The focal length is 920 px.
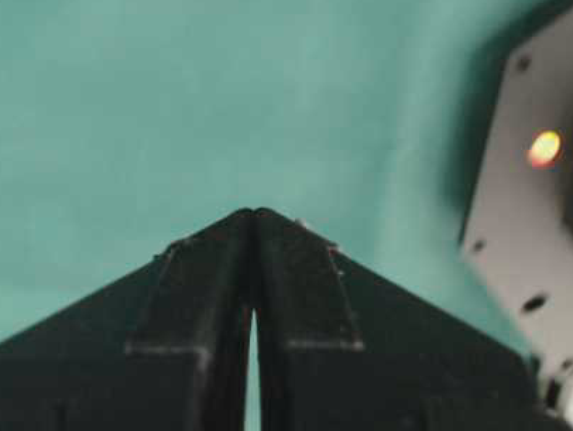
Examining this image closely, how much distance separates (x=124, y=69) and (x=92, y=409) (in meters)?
0.310

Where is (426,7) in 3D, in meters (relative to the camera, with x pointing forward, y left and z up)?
(0.372, -0.057, 0.084)

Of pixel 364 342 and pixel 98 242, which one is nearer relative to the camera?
pixel 364 342

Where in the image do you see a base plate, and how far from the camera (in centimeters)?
(525, 218), 38.9 centimeters

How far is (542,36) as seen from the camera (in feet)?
1.168

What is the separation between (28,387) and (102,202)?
1.062ft

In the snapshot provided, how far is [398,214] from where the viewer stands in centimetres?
40.9

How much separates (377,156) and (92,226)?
0.129 meters

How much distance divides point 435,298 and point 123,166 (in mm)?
155

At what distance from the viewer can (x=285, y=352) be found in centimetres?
9.6

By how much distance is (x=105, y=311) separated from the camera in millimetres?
103

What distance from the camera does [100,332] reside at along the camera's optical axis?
9.6 cm

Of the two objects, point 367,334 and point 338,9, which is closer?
point 367,334

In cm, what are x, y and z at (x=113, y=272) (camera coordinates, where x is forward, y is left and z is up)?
(41.5, 7.9, -2.6)

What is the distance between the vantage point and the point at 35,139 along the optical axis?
387 mm

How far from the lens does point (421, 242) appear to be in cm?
41.6

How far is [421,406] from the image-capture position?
0.081m

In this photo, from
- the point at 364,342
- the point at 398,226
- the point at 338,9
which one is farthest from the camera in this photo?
the point at 398,226
